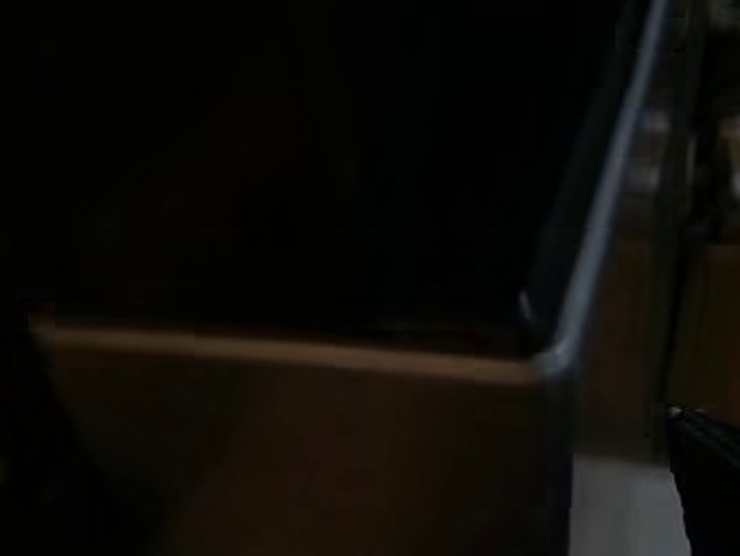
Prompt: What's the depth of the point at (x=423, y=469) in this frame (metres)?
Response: 0.083m

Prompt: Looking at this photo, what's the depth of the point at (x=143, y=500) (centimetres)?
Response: 8.7cm

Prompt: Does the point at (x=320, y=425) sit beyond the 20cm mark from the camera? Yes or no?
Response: no

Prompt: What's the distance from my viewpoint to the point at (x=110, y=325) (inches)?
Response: 3.1in

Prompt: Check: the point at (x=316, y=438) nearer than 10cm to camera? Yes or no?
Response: yes

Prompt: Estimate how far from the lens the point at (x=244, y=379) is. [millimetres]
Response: 79mm

